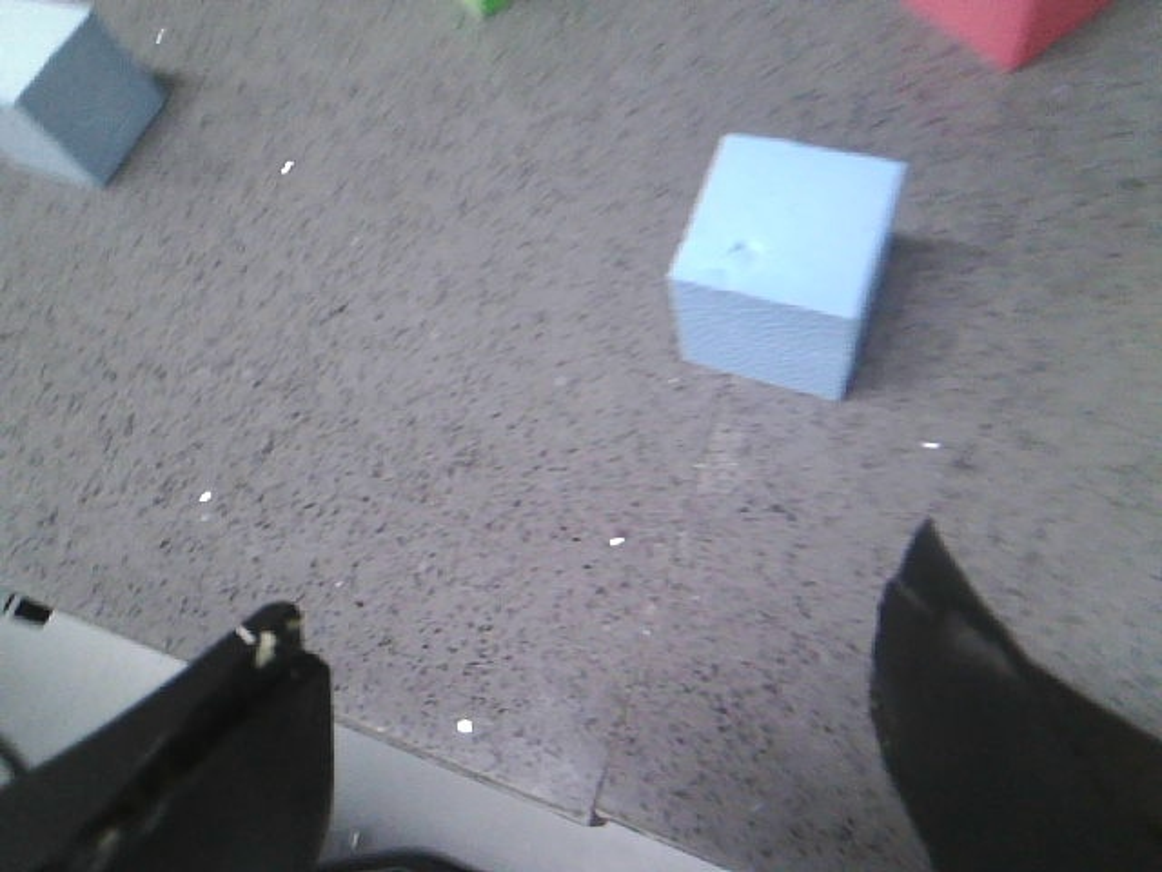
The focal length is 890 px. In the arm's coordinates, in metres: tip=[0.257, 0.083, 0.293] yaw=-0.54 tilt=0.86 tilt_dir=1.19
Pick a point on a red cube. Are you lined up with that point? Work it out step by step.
Red cube: at (1010, 31)
Going straight down, the gripper lands at: (707, 795)
Offset right in the picture: about 0.144 m
Offset up in the picture: about 0.274 m
Picture right, in the arm's axes = (cos(yaw), sin(yaw)) = (cos(-0.54), sin(-0.54)) = (0.858, -0.514)
Picture up, in the arm's axes = (-sin(yaw), cos(yaw)) = (0.514, 0.858)
Move = offset right * picture right + offset up * picture up = 0.144 * (0.858, -0.514) + 0.274 * (0.514, 0.858) = (0.264, 0.161) m
Target = tip + move = (0.257, 0.083) + (0.264, 0.161) = (0.521, 0.244) m
Distance to move = sqrt(0.264^2 + 0.161^2) = 0.309 m
Lined up (within 0.02 m)? 0.309 >= 0.02, so no
